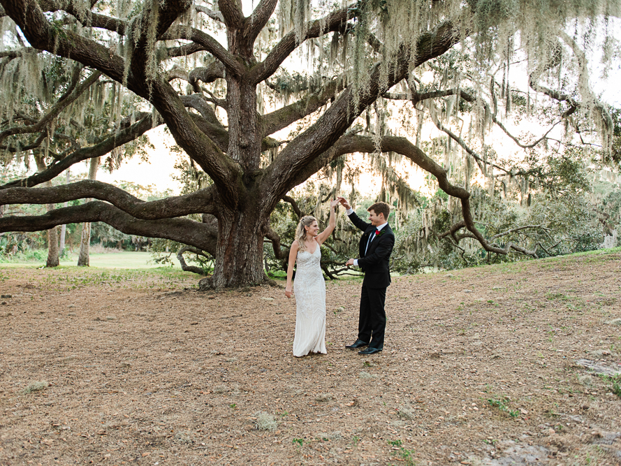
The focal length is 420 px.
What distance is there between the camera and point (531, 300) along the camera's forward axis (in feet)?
18.8

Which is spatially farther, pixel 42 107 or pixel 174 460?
pixel 42 107

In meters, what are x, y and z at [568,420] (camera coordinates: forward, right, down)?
(2.50, 1.54, 1.12)

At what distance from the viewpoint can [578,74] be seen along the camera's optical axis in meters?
5.24

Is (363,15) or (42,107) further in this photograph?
(42,107)

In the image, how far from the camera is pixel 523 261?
10.1m

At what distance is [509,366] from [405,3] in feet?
14.2

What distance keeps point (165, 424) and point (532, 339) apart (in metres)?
3.38

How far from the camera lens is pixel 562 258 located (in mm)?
9291

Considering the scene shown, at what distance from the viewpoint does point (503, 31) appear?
473cm

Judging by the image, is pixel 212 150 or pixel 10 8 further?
pixel 212 150

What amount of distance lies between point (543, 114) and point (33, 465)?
32.6 feet

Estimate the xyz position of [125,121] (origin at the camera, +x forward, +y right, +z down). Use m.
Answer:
(9.99, -4.45, -2.68)

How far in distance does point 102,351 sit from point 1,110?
21.7 feet

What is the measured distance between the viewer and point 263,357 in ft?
13.3

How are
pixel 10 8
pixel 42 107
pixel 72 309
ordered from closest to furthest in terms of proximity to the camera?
pixel 10 8 → pixel 72 309 → pixel 42 107

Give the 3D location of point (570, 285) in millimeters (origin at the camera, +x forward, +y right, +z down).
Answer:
(6338, 3937, 793)

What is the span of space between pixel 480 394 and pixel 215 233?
664cm

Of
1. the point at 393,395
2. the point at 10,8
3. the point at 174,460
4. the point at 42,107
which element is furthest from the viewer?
the point at 42,107

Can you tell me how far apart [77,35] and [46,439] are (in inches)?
199

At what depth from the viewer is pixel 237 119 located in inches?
330

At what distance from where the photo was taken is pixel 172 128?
21.5 ft

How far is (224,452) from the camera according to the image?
2330 millimetres
